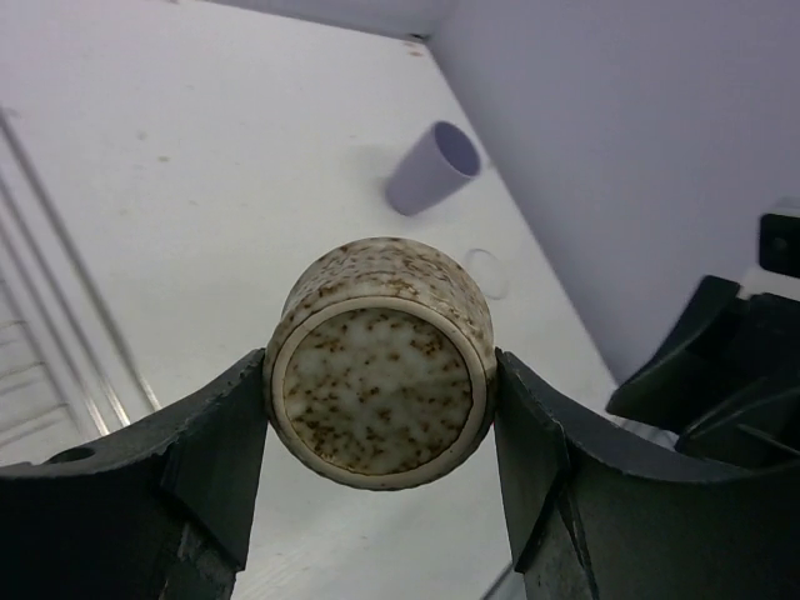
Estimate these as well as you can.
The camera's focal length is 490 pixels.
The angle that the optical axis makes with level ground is 44°.
